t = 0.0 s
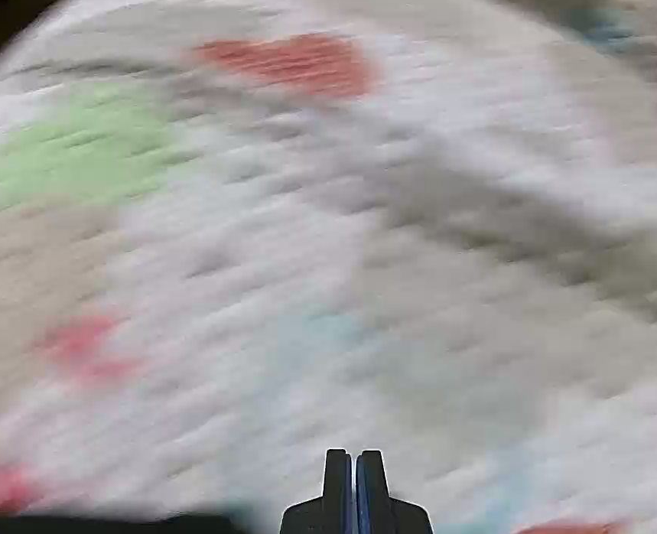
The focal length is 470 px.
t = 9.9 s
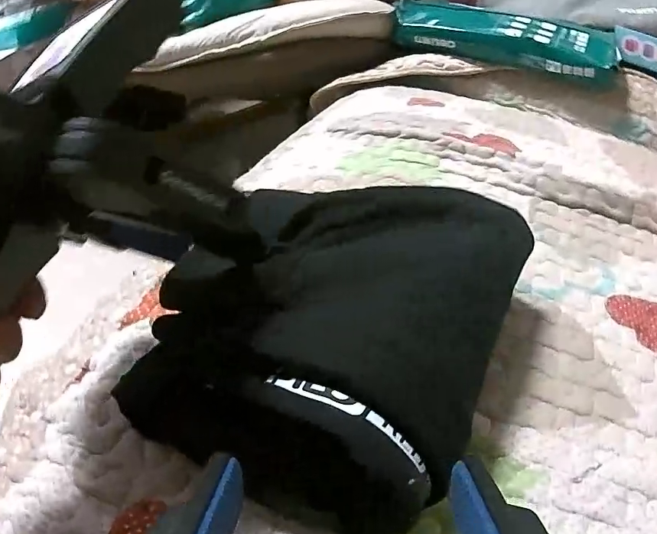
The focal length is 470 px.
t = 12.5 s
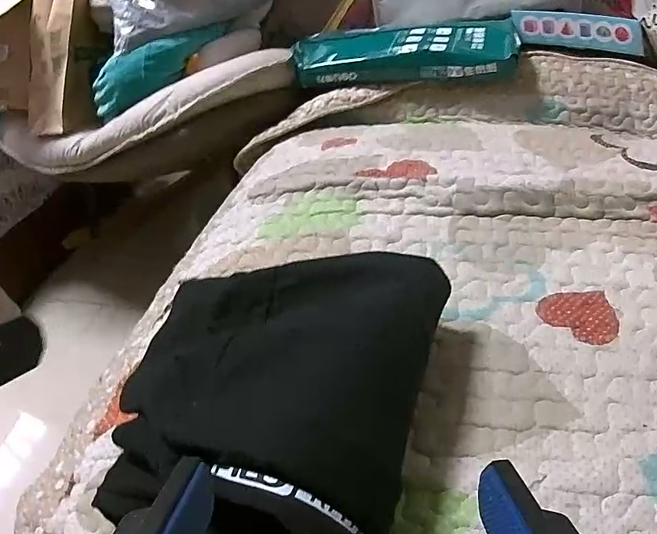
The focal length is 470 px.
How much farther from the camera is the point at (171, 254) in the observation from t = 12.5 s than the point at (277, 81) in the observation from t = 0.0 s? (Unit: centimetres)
95.4
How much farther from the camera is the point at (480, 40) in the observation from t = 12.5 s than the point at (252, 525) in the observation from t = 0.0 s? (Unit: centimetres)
47.3
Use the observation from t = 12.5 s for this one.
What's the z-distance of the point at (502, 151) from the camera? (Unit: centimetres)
50.3
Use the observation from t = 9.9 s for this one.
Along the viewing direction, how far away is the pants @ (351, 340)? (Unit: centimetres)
17.8
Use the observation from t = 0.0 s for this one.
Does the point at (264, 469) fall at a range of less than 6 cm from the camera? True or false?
False
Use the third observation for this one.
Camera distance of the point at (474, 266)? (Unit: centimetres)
36.6
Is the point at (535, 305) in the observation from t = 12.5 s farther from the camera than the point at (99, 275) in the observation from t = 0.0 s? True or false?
True
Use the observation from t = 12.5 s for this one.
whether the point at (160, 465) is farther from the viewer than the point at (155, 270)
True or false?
False
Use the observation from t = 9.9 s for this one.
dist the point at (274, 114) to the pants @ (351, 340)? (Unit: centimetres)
136.0
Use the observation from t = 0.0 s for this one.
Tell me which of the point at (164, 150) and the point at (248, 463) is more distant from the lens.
point at (164, 150)
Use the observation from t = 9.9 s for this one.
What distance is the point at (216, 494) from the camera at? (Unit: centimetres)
9.4
